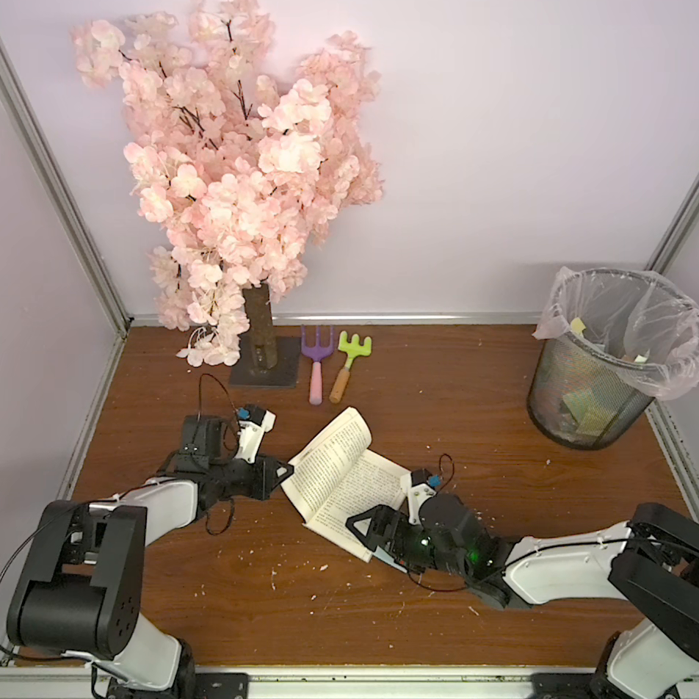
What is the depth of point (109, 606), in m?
0.45
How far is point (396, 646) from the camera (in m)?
0.80
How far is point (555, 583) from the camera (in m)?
0.59
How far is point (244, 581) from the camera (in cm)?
86.5
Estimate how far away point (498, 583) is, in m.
0.65
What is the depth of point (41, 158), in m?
0.94
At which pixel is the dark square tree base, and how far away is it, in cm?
(284, 372), 114.6 cm
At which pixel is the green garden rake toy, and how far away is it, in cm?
(352, 348), 118.4 cm
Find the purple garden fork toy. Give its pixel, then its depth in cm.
(316, 353), 116.9 cm
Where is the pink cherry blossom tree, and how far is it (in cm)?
(236, 170), 68.8 cm
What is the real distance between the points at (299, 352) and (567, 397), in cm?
55.0
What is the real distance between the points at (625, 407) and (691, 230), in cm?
41.3
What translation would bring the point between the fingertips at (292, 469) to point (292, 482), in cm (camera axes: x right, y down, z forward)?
0.1, 2.0, -0.9
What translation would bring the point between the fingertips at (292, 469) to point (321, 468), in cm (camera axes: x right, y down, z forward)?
5.2, -0.4, -0.8
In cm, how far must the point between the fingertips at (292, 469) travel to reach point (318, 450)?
5.5
